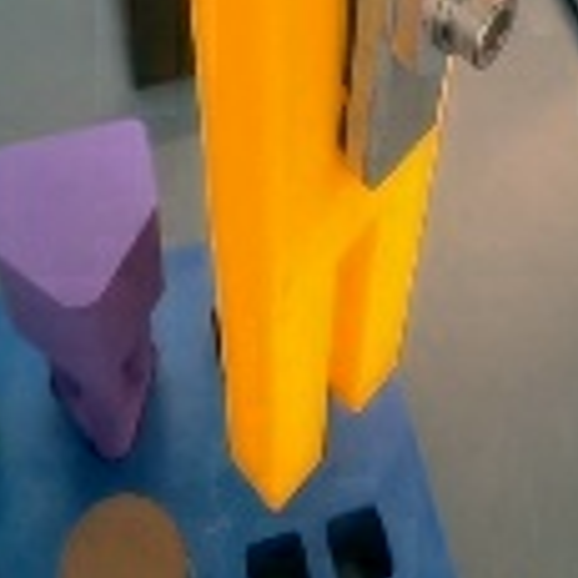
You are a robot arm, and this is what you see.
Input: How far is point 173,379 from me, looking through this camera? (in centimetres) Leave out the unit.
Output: 33.3
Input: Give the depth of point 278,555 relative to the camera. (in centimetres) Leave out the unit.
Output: 32.4
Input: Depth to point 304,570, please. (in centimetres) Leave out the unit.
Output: 31.7
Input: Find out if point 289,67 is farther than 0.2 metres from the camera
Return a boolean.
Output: false
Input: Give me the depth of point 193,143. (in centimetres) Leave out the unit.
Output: 44.4
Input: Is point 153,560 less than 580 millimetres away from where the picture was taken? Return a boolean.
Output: true
